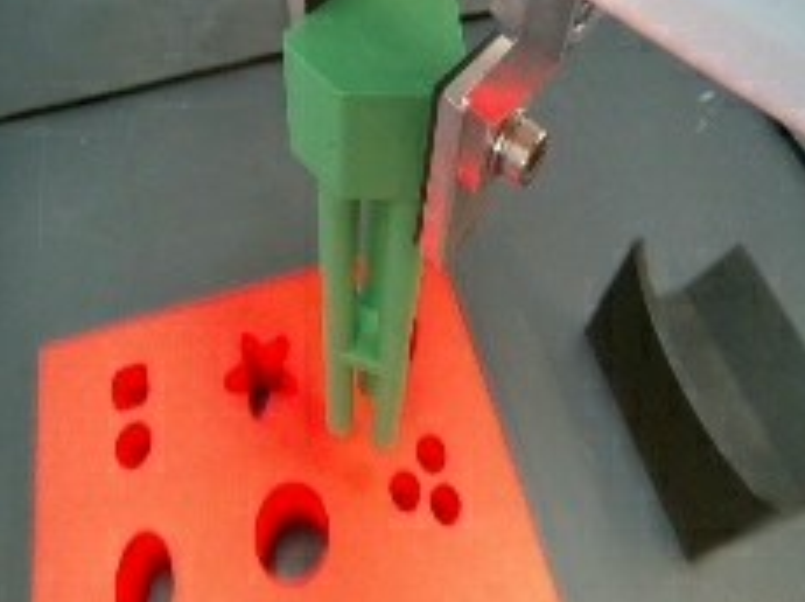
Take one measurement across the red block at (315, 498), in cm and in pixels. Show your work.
True span: about 23.4 cm
Edge pixels: (36, 498), (523, 498)
Span in the image = 523 - 36 = 487 px
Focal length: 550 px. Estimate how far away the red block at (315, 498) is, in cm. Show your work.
Depth = focal length * true span / span in the image = 550 * 23.4 / 487 = 26.4 cm
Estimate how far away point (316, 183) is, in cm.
41.1
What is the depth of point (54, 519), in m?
0.256
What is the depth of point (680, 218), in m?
0.406
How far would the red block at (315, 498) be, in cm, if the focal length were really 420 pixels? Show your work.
Depth = focal length * true span / span in the image = 420 * 23.4 / 487 = 20.2 cm
